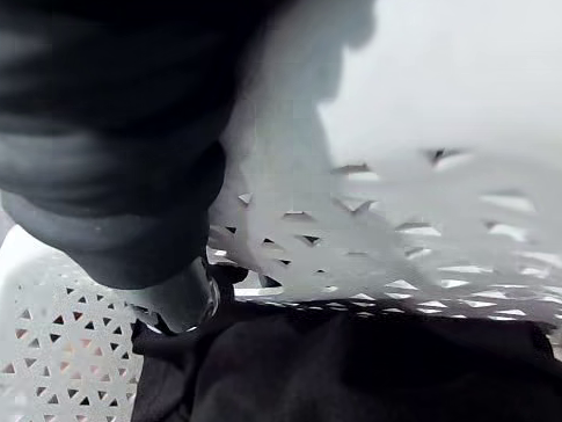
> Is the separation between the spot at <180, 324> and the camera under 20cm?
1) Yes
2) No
1
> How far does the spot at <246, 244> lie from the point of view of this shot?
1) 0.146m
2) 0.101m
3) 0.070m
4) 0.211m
2
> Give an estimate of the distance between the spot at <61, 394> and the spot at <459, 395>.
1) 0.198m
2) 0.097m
1
